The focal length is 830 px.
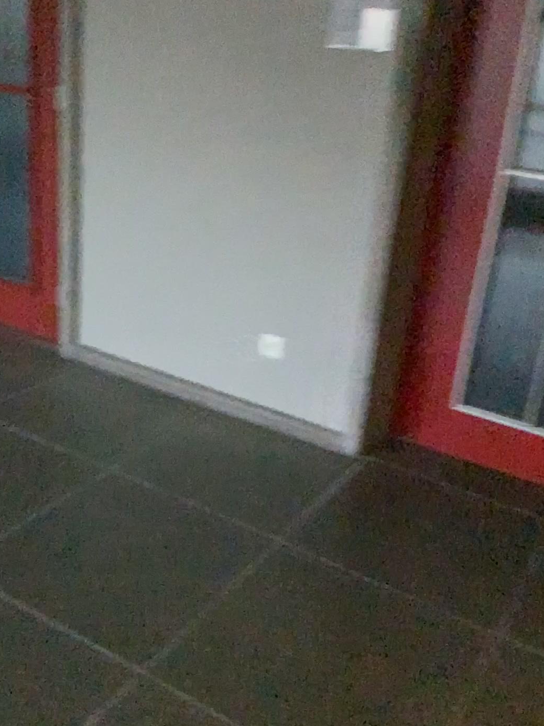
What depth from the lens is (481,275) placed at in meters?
3.04

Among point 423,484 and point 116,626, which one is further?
point 423,484

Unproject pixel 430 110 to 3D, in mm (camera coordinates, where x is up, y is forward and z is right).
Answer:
(856, 2848, 538)

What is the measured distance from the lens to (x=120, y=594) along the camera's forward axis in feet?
7.42

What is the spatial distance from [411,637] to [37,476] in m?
1.31

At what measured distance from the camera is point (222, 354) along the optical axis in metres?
3.34

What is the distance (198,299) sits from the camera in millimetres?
3329

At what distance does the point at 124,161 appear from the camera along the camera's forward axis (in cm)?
333

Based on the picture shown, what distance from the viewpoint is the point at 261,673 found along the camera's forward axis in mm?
2051

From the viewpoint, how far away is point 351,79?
2785mm

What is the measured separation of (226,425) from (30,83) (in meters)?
1.61

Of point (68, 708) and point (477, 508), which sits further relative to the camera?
point (477, 508)

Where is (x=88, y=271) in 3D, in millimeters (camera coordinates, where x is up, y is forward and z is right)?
(402, 3642, -809)

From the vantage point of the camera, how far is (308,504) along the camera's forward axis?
2.79 m

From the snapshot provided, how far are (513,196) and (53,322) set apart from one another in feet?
6.59

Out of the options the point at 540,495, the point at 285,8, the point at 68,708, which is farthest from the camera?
the point at 540,495

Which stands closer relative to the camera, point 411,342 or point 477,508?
point 477,508

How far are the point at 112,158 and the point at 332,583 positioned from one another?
1.93 m

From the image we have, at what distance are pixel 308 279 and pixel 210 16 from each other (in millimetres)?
1003

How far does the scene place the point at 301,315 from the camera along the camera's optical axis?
313 cm

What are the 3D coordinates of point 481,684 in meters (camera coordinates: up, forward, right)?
(-0.79, 2.10, 0.51)

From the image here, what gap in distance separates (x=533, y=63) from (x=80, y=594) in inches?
84.1

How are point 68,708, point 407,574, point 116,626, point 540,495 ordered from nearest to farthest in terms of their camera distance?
point 68,708 < point 116,626 < point 407,574 < point 540,495
